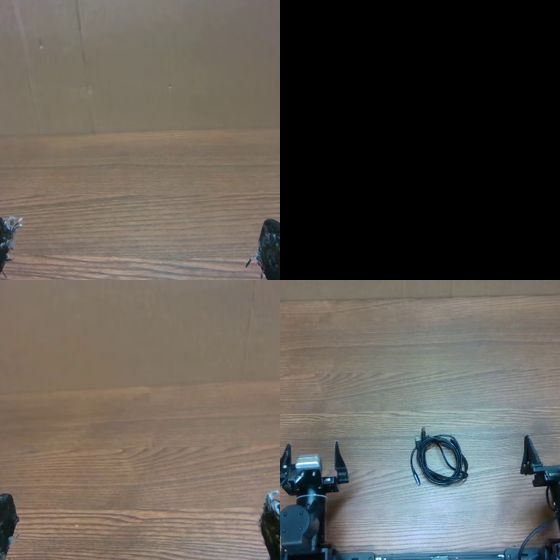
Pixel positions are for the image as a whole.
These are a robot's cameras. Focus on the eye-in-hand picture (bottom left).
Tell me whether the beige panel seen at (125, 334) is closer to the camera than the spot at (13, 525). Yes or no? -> No
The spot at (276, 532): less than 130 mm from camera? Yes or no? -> Yes
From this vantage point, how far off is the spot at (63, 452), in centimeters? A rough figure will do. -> The spot at (63, 452) sits about 42 cm away.
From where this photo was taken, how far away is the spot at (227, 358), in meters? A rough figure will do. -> Approximately 0.58 m.
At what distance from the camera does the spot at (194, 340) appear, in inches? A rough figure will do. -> Somewhere near 22 in.
